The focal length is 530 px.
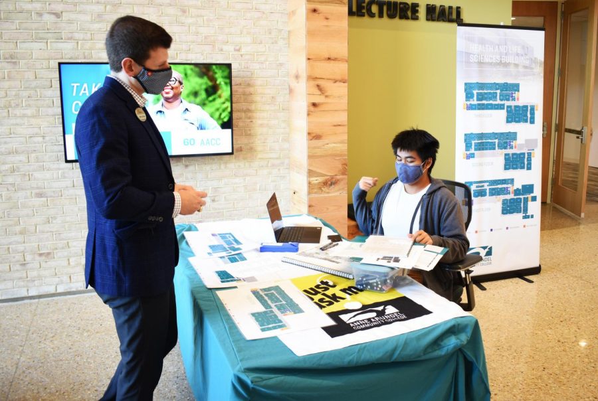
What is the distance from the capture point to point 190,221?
4488mm

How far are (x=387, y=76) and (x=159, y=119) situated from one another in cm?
205

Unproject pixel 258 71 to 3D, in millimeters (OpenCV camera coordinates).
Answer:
(-348, -1101, 4508)

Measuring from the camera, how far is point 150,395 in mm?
2020

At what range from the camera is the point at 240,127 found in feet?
14.9

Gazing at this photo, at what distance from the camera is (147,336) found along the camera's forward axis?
1927 millimetres

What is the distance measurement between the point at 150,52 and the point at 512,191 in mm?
3433

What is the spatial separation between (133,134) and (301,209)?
2.68 m

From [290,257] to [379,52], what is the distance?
2.91 meters

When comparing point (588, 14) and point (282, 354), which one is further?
point (588, 14)

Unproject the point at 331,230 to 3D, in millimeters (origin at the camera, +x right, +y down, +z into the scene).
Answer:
(178, 167, 2922)

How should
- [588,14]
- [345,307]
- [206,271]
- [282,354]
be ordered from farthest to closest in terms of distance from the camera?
[588,14] → [206,271] → [345,307] → [282,354]

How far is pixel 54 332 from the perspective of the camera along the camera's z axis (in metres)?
3.59

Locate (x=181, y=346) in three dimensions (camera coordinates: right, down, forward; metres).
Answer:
(-0.58, 0.72, 2.60)

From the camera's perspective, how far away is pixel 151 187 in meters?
1.89

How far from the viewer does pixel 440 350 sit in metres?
1.69

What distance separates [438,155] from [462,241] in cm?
268

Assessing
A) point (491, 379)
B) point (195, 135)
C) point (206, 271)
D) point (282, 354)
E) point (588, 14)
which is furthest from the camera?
point (588, 14)

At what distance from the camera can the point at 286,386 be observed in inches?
59.1

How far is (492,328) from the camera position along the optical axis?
3.55m

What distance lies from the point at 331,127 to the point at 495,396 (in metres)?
2.32

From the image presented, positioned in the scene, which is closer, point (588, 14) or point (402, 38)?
point (402, 38)

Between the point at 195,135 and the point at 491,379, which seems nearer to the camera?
the point at 491,379
